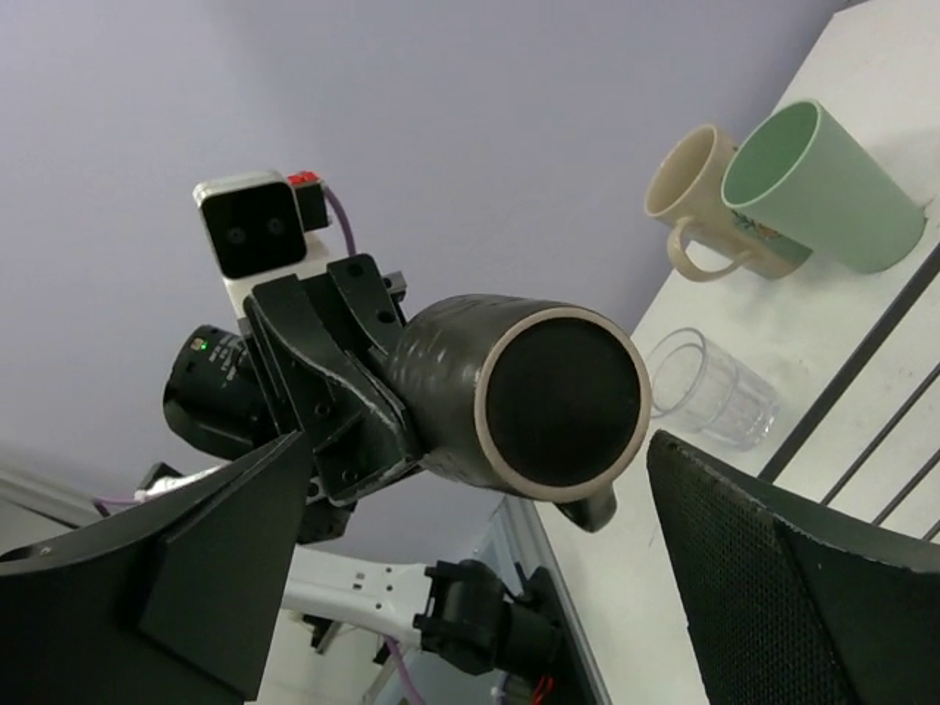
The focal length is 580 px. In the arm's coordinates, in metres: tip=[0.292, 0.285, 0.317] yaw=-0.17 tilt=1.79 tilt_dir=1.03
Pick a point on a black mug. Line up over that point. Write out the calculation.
Black mug: at (507, 397)
Going straight down, the gripper lands at: (476, 431)
Error right in the picture: about 0.015 m
Error up in the picture: about -0.004 m
Picture right, in the arm's axes = (cos(yaw), sin(yaw)) = (cos(-0.17), sin(-0.17)) = (0.986, -0.169)
Picture up, in the arm's axes = (-sin(yaw), cos(yaw)) = (0.169, 0.986)
Move = error right * picture right + error up * picture up = 0.015 * (0.986, -0.169) + (-0.004) * (0.169, 0.986) = (0.014, -0.006) m
Target = tip + move = (0.292, 0.285) + (0.014, -0.006) = (0.306, 0.279) m
Length of the move = sqrt(0.014^2 + (-0.006)^2) = 0.015 m
Lined up before the move (within 0.02 m)? 0.015 < 0.02, so yes
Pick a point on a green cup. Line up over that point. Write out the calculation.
Green cup: at (823, 184)
Going straight down, the gripper lands at: (476, 431)
Error right in the picture: about 0.139 m
Error up in the picture: about 0.273 m
Picture right, in the arm's axes = (cos(yaw), sin(yaw)) = (cos(-0.17), sin(-0.17)) = (0.986, -0.169)
Picture up, in the arm's axes = (-sin(yaw), cos(yaw)) = (0.169, 0.986)
Move = error right * picture right + error up * picture up = 0.139 * (0.986, -0.169) + 0.273 * (0.169, 0.986) = (0.183, 0.246) m
Target = tip + move = (0.292, 0.285) + (0.183, 0.246) = (0.475, 0.531) m
Length of the move = sqrt(0.183^2 + 0.246^2) = 0.307 m
Lined up before the move (within 0.02 m)? 0.307 >= 0.02, so no
